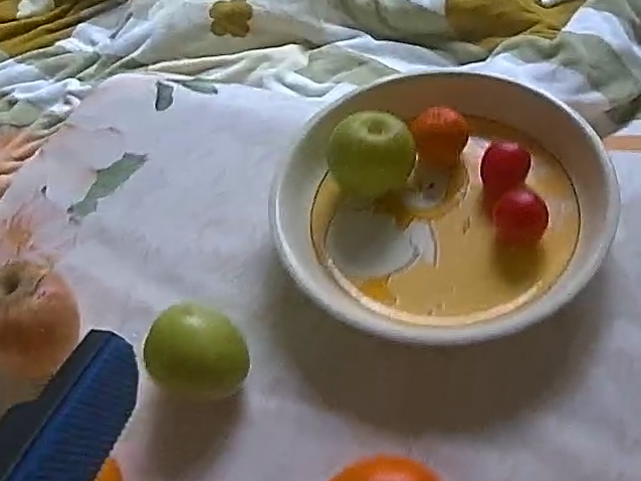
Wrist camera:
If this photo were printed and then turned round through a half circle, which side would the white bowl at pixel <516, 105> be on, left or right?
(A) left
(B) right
(A)
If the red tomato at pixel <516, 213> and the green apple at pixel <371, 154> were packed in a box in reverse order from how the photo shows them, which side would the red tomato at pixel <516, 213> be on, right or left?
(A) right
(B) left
(B)
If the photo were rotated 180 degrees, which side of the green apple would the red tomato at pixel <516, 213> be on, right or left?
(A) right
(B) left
(B)
